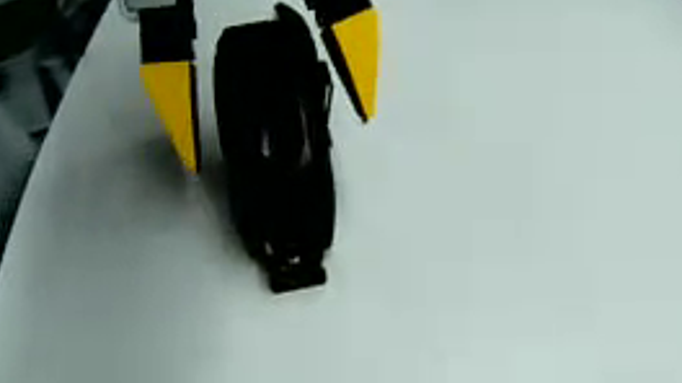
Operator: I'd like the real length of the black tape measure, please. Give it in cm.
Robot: Around 11.5 cm, longest side.
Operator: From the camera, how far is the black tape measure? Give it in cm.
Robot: About 21.7 cm from the camera.
